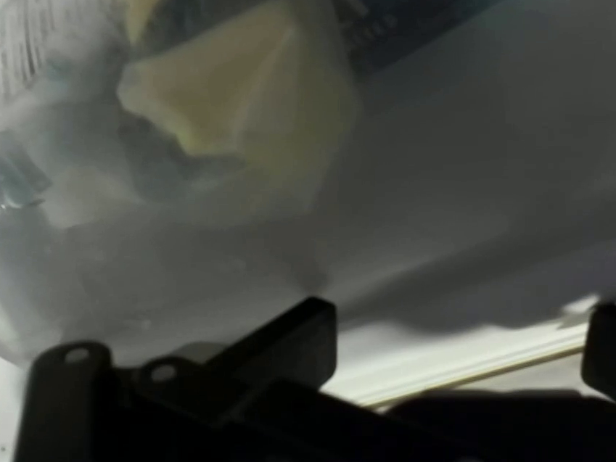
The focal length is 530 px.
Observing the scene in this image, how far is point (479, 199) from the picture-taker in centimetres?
16.3

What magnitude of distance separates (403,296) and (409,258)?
0.012 meters

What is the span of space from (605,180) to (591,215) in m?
0.011

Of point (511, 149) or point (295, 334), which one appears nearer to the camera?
point (295, 334)

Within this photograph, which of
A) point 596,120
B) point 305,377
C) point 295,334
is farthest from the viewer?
point 596,120

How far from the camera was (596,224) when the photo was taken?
0.155m

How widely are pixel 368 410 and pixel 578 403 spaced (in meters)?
0.040

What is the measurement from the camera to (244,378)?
10.6 centimetres

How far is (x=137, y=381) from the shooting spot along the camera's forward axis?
3.90 inches

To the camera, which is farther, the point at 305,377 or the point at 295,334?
the point at 295,334

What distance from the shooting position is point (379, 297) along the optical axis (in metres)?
0.170

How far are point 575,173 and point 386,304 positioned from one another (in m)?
0.070

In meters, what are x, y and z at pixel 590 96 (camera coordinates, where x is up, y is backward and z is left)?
(0.041, -0.154, -0.085)

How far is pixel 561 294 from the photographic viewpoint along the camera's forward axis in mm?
155

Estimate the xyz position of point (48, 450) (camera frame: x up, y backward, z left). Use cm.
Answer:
(-3.4, -8.7, 4.0)

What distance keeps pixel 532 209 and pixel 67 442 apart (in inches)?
5.29

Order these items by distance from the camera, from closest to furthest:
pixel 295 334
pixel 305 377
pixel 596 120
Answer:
pixel 305 377 → pixel 295 334 → pixel 596 120

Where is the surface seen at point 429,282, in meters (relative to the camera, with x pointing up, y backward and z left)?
(-0.016, -0.166, -0.038)

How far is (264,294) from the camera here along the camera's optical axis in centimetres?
18.8

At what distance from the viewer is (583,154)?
155 mm

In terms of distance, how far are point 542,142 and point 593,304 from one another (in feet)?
0.166

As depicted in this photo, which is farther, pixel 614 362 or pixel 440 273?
pixel 440 273

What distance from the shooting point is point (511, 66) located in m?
0.160
